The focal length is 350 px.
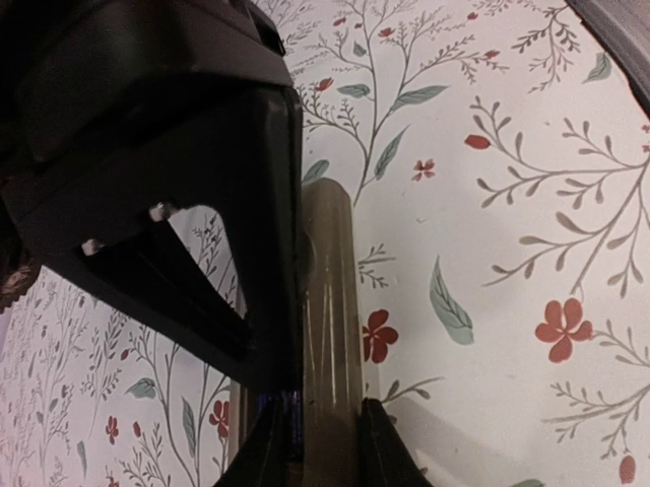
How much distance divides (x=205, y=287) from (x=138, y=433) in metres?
0.123

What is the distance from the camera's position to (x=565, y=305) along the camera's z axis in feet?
0.284

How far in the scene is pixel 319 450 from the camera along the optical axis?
0.276 ft

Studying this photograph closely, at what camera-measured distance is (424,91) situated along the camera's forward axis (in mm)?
155

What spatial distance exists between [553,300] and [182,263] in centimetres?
11.0

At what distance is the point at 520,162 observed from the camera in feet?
0.375

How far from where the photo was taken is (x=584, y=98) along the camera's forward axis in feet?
0.357

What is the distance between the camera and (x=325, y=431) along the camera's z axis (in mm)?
87

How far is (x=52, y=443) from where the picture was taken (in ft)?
0.617

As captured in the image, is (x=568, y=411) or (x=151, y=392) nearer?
(x=568, y=411)

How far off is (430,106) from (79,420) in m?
0.293

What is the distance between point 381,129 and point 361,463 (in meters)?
0.138

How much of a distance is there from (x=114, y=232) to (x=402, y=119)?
0.135m

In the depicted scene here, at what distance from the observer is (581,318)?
0.082 meters

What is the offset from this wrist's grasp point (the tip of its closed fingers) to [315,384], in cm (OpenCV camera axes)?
(-0.2, -1.0, 0.1)

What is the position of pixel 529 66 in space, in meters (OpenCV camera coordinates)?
(0.098, -0.081, 0.130)

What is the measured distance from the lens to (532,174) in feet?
0.360

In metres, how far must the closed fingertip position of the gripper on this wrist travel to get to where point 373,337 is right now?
0.033

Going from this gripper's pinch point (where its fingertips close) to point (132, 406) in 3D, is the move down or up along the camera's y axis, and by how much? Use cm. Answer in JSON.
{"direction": "down", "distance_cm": 4.1}

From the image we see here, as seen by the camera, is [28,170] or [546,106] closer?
[28,170]

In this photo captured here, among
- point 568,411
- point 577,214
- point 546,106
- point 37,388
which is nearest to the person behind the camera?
point 568,411

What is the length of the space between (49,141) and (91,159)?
26 millimetres

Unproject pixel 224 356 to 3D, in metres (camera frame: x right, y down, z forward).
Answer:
(-0.026, 0.031, 0.085)

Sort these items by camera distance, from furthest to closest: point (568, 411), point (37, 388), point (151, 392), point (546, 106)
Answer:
point (37, 388) > point (151, 392) > point (546, 106) > point (568, 411)

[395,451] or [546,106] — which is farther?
[546,106]

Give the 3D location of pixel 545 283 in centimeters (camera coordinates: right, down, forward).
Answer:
(7.0, 1.4, 9.3)

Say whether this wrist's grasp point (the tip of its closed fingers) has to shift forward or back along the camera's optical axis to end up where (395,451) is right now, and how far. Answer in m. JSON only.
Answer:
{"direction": "back", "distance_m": 0.029}
